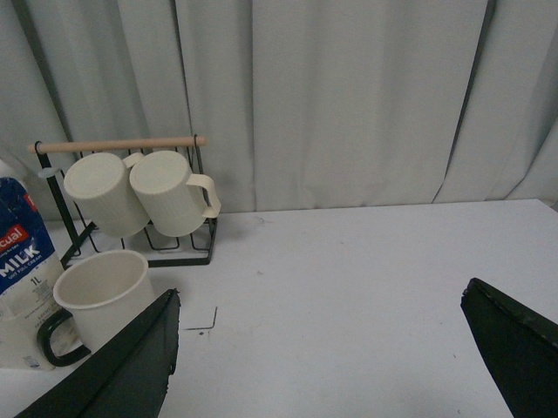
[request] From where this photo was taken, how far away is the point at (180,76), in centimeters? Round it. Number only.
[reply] 49
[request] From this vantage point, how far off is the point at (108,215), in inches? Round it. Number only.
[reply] 18
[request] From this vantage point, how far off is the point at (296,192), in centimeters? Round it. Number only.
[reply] 64
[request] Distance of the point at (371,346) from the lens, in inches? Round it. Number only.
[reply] 16
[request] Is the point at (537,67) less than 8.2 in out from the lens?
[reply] no
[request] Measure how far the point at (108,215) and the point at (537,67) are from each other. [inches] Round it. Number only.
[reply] 25
